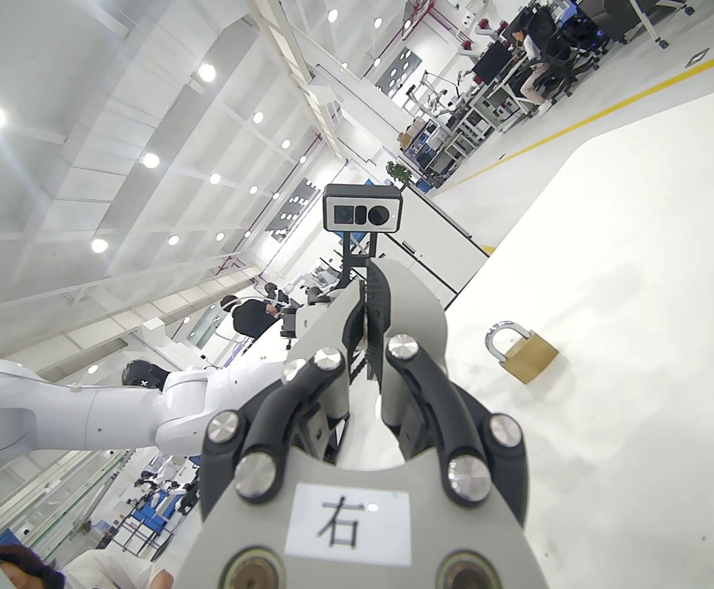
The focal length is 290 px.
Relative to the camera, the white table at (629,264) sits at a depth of 10 inches.
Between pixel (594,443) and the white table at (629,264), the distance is 6 inches.
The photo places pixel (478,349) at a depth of 15 inches.
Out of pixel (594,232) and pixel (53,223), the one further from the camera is pixel (53,223).
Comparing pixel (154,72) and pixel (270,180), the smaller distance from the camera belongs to pixel (154,72).
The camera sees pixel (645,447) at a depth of 6 inches.
